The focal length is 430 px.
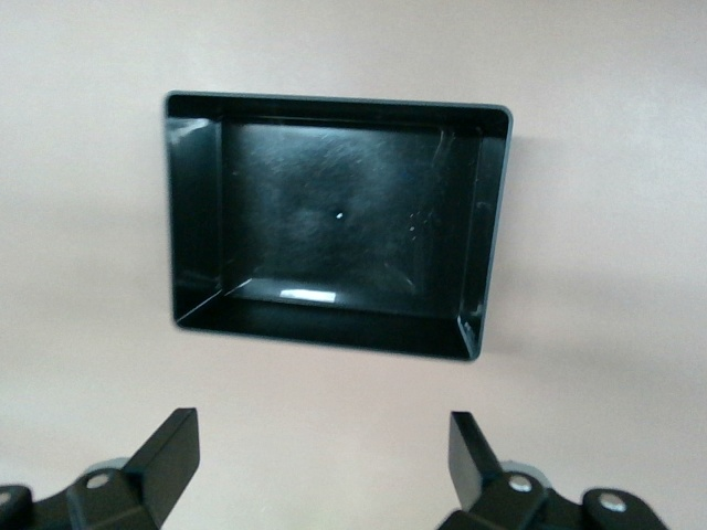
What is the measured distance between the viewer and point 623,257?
1.560ft

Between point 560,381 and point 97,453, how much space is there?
66.1 centimetres

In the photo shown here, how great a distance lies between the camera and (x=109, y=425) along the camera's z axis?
61.9cm

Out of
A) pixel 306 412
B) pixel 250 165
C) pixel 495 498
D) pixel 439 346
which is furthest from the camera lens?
pixel 306 412

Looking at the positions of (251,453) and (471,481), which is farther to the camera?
(251,453)

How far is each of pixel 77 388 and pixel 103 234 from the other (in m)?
0.237

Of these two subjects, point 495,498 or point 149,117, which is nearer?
point 495,498

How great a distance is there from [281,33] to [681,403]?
0.632 meters

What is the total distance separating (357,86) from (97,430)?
603 millimetres

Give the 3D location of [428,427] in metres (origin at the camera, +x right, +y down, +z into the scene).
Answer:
(0.093, 0.209, 0.552)

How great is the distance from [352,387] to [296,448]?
126 mm

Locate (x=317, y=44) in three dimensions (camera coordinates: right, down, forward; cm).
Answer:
(-4.3, -24.5, 46.9)

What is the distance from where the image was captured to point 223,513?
62.5cm

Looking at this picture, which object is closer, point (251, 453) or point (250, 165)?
point (250, 165)

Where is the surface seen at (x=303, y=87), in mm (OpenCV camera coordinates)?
(-60, -202, 481)

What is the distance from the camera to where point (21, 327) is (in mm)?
602

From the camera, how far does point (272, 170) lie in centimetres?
50.2

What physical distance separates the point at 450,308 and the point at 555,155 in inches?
8.11

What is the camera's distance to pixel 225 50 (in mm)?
483

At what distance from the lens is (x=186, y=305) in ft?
1.565

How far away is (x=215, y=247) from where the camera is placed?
52.2 centimetres

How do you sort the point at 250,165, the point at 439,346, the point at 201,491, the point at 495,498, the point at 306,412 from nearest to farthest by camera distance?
1. the point at 495,498
2. the point at 439,346
3. the point at 250,165
4. the point at 306,412
5. the point at 201,491

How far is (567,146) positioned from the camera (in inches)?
18.04
